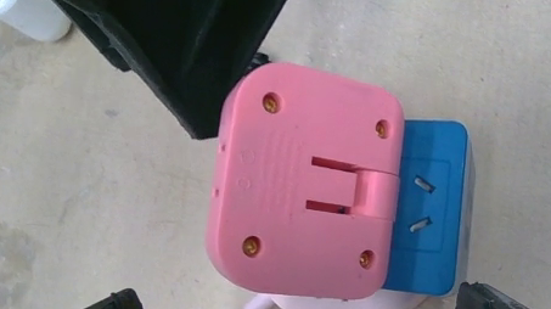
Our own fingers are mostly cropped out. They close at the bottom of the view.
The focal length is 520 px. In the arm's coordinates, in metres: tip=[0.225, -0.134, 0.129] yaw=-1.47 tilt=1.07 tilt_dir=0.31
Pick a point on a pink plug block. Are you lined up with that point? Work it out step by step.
Pink plug block: at (313, 124)
Spot straight below the gripper: (309, 294)
Gap right in the picture ≈ 0.004 m
Gap up in the picture ≈ 0.047 m
Picture right, in the arm's axes = (cos(yaw), sin(yaw)) = (cos(-1.47), sin(-1.47)) = (0.101, -0.995)
Picture up, in the arm's axes = (-sin(yaw), cos(yaw)) = (0.995, 0.101)
Move = gap right × picture right + gap up × picture up = 0.004 × (0.101, -0.995) + 0.047 × (0.995, 0.101) = (0.047, 0.001) m
Target = tip + move = (0.225, -0.134) + (0.047, 0.001) = (0.272, -0.133) m
Distance to move = √(0.047² + 0.001²) = 0.047 m
Lined up (within 0.02 m)? 0.047 ≥ 0.02, so no
